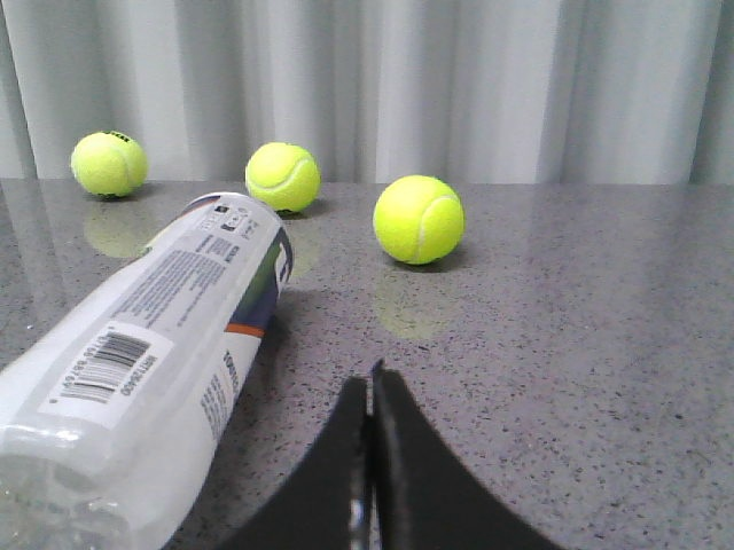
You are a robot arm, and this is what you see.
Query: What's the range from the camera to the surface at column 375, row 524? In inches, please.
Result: 3.7 in
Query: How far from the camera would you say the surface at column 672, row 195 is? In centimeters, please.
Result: 62.9 cm
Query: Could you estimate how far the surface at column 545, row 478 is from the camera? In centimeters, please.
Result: 22.8 cm
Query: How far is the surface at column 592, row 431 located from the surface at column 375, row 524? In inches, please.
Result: 7.6 in
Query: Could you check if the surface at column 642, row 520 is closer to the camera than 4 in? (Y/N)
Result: N
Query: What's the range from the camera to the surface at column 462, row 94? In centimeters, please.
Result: 64.1 cm
